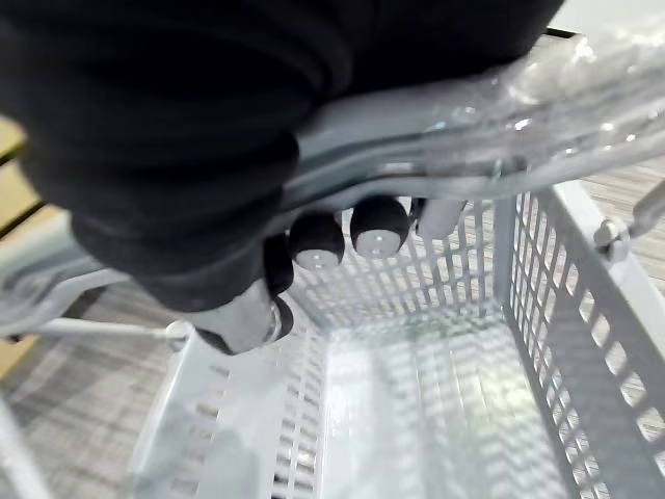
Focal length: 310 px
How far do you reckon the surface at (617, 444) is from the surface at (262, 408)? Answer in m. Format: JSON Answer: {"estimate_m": 0.238}
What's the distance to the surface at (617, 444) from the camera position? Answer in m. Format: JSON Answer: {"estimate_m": 0.143}
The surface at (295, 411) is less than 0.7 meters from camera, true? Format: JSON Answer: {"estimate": true}
